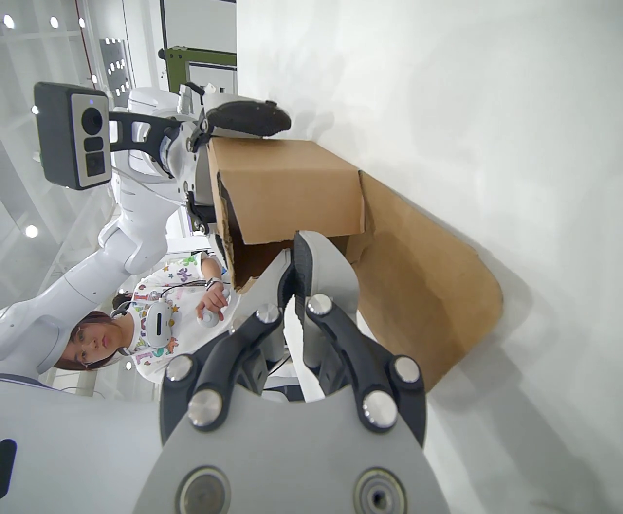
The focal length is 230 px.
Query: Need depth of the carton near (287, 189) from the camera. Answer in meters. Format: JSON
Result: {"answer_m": 0.124}
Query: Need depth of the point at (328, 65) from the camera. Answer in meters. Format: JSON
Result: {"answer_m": 0.152}
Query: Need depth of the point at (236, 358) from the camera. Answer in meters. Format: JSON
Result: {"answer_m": 0.068}
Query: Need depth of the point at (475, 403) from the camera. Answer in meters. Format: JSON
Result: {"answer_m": 0.083}
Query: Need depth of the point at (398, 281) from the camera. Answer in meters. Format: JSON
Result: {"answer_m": 0.115}
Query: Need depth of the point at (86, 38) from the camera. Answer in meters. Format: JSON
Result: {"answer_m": 4.218}
